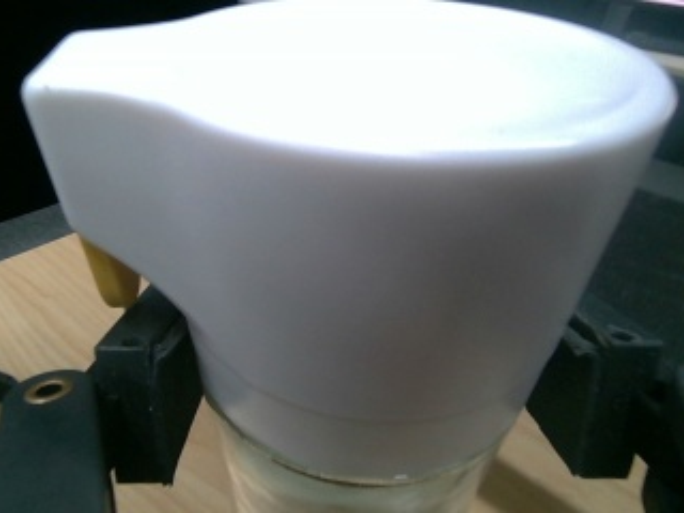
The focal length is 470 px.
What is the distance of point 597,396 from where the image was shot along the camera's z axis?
0.242 ft

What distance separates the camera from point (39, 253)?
44.0cm

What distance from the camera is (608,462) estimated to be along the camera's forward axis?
3.05 inches

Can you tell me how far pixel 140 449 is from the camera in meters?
0.07

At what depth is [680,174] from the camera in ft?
5.14

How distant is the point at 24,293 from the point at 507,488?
0.41 m

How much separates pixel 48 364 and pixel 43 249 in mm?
156

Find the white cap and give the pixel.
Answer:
(362, 214)

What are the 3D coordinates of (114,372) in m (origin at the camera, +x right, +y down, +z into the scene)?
(-0.034, 0.017, 0.067)

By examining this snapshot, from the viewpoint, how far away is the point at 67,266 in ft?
1.41

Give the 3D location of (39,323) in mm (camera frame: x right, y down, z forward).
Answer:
(-254, 57, 372)

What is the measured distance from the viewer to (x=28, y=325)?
14.46 inches

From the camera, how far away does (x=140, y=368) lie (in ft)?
0.22
